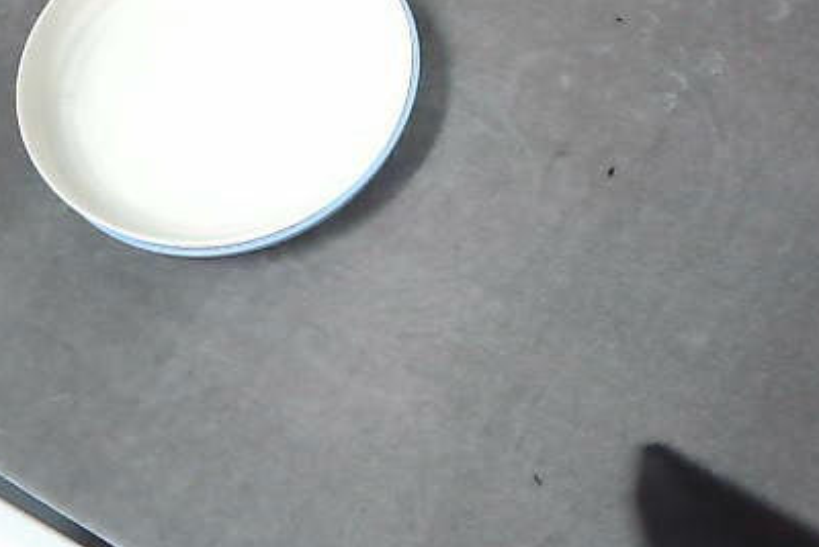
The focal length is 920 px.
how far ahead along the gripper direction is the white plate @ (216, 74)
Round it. 15 inches
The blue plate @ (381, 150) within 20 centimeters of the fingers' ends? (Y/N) N
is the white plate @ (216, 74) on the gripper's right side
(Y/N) N
